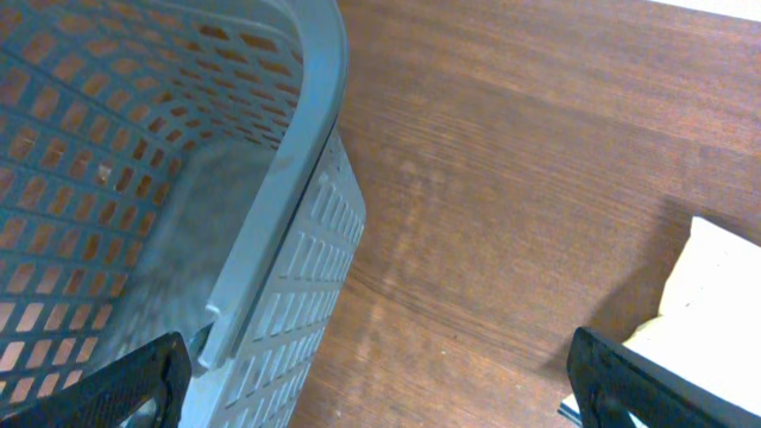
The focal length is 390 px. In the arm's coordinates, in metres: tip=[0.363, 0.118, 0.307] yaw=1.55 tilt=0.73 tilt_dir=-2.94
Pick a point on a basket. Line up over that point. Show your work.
Basket: pixel (183, 215)
Going straight down, the gripper lands at: (438, 322)
Offset right in the image ~ -0.283 m
Offset up in the image ~ 0.114 m
Image right, in the arm's axes = (cos(yaw), sin(yaw)) = (cos(1.55), sin(1.55)) = (0.021, 1.000)
Image up, in the arm's axes = (-sin(yaw), cos(yaw)) = (-1.000, 0.021)
Move = offset right * image right + offset up * image up = -0.283 * (0.021, 1.000) + 0.114 * (-1.000, 0.021) = (-0.120, -0.281) m
Target = tip + move = (0.363, 0.118) + (-0.120, -0.281) = (0.243, -0.163) m
Distance to move = sqrt((-0.120)**2 + (-0.281)**2) = 0.306 m
Lined up before the move (within 0.02 m)? 0.306 >= 0.02, so no
